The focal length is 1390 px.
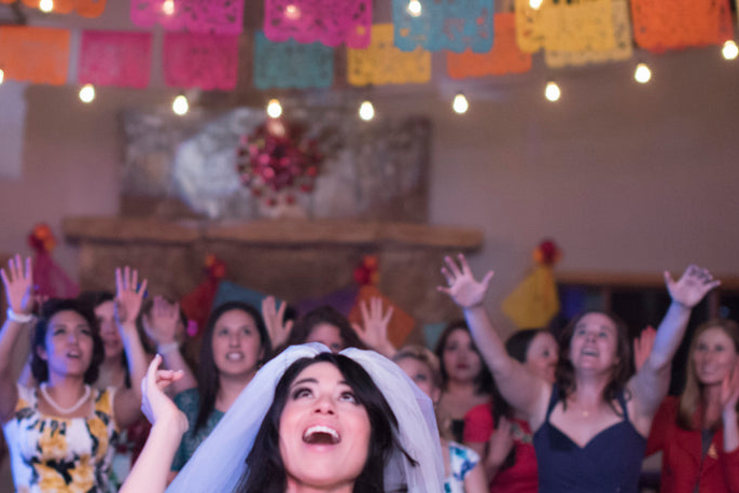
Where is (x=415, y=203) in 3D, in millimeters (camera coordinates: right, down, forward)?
(310, -292, 9585)

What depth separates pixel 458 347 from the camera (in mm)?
5140

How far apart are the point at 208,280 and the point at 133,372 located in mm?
5017

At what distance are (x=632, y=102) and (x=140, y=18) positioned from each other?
4746 mm

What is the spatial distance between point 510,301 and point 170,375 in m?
7.56

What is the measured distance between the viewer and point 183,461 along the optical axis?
4.38m

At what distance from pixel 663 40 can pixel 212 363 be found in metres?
3.25

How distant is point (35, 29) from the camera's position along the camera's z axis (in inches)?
266

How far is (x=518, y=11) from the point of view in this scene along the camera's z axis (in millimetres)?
6408

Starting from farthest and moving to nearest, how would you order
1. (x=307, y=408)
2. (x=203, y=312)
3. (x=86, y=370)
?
(x=203, y=312)
(x=86, y=370)
(x=307, y=408)

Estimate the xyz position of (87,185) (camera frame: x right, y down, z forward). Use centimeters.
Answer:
(-198, -43, 971)

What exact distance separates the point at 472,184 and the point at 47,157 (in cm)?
300

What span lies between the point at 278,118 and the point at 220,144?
1.43 feet

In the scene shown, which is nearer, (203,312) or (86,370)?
(86,370)

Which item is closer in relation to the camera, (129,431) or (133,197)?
(129,431)

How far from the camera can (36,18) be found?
997cm

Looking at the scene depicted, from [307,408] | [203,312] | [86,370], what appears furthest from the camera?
[203,312]

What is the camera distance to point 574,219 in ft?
32.6

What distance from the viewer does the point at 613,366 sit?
410 cm

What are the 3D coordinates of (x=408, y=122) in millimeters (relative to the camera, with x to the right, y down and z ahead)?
(268, -859, 9648)

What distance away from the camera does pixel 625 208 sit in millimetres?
9979

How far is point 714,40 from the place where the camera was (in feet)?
21.6

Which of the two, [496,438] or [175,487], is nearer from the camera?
[175,487]
